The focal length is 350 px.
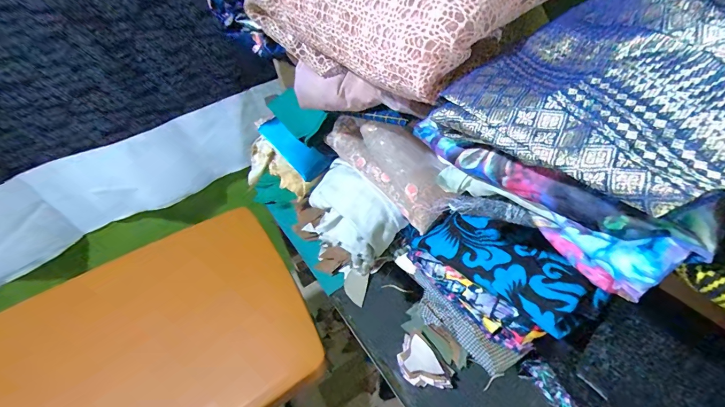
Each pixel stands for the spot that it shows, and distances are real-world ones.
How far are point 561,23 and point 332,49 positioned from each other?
205mm

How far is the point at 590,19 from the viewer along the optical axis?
0.246 meters

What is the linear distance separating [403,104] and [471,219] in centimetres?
15.2

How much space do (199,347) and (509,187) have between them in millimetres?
601

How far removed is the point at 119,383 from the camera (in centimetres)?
53.7

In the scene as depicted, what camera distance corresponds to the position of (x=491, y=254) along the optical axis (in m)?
0.362

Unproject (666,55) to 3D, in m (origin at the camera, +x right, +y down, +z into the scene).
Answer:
(0.168, -0.082, 0.193)

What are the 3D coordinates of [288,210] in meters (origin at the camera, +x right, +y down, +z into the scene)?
(-0.214, 0.021, 1.015)

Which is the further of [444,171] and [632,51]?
[444,171]

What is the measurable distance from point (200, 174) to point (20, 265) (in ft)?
1.714

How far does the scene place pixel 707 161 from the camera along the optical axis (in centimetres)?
16.1

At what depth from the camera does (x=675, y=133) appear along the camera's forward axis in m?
0.168

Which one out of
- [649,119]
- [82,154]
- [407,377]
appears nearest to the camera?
[649,119]

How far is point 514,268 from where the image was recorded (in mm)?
342

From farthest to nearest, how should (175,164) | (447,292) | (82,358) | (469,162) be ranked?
(175,164) → (82,358) → (447,292) → (469,162)

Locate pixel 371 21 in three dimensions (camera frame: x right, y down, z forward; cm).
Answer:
(0.8, -15.4, 29.6)

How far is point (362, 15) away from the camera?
11.93 inches

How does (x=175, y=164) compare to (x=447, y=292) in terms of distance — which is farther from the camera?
(x=175, y=164)

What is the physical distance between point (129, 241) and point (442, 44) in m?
1.212

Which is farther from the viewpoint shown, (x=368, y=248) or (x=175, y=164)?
(x=175, y=164)

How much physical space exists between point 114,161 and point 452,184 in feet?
3.167

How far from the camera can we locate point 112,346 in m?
0.524

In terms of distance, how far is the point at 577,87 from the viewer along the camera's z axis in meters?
0.203
